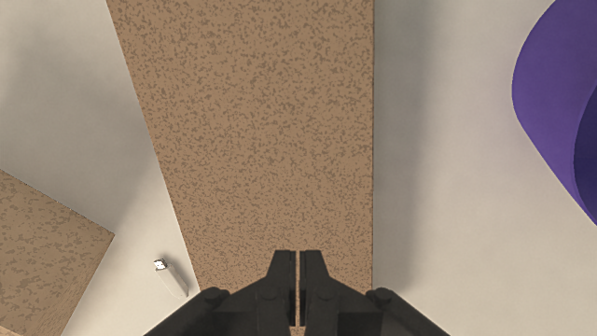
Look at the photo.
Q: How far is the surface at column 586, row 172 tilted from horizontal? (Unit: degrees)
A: ~82 deg
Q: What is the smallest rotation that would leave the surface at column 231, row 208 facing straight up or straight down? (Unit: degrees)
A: ~0 deg
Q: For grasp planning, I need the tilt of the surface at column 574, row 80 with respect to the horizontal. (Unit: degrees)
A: ~85 deg
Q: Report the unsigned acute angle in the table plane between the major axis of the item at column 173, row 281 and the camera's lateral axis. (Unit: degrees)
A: ~69 deg
